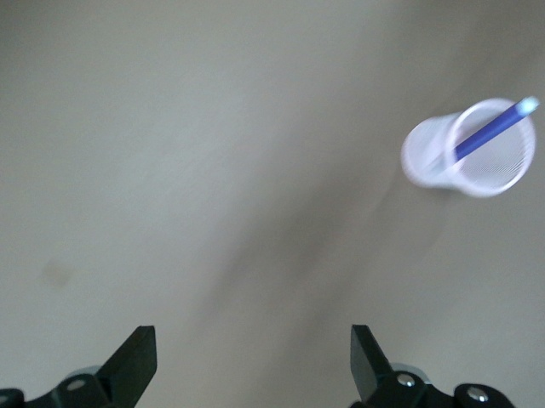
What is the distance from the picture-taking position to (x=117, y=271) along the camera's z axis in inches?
15.31

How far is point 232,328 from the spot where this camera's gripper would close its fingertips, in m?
0.27

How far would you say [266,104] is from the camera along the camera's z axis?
38.3 centimetres

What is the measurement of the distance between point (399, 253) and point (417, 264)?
0.03 m

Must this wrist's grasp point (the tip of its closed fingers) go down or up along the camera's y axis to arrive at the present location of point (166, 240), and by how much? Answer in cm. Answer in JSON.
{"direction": "up", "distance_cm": 2.4}

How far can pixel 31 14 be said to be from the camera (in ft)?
1.14

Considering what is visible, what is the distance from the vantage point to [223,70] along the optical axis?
0.37 metres

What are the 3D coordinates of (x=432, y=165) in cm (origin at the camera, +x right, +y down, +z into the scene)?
(18.0, -4.9, 37.7)

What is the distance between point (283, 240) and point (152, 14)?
0.29 metres

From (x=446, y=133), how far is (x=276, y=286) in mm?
258

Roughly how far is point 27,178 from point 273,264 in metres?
0.30

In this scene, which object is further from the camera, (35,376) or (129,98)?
(35,376)

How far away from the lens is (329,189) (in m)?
0.40

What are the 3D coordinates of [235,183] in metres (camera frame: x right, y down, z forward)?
(-0.047, -0.029, 0.390)

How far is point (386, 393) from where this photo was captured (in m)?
0.10

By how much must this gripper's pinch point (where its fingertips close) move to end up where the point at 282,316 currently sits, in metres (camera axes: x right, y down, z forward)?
(0.019, 0.075, 0.251)

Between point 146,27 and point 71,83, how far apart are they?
102 mm

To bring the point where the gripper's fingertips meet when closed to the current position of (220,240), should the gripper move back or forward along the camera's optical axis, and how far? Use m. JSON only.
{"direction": "forward", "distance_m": 0.232}

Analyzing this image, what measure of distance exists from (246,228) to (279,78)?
180mm

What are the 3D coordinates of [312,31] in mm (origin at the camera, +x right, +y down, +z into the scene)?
(44, -204, 379)

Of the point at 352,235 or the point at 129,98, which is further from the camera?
the point at 352,235

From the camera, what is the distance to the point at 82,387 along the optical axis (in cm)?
10.1

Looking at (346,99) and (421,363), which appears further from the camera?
(421,363)

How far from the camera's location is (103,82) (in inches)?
14.30

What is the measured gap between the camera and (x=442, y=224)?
16.62 inches
